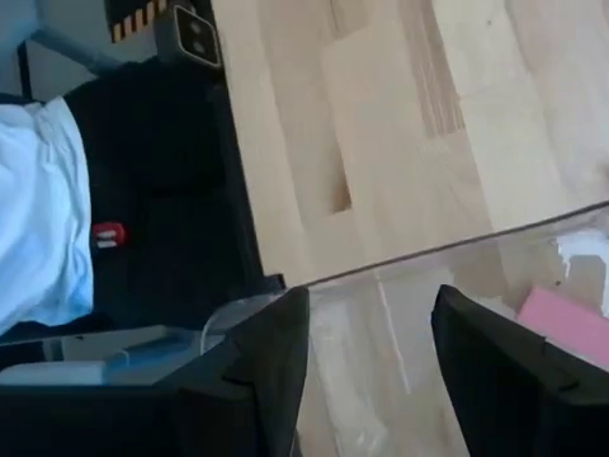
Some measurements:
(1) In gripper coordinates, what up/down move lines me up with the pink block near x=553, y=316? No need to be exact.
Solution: Move the gripper 0.09 m down.
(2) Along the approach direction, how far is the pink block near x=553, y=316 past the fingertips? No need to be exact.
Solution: About 0.13 m, forward only.
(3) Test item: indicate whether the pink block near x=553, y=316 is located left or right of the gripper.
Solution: Easy: right.
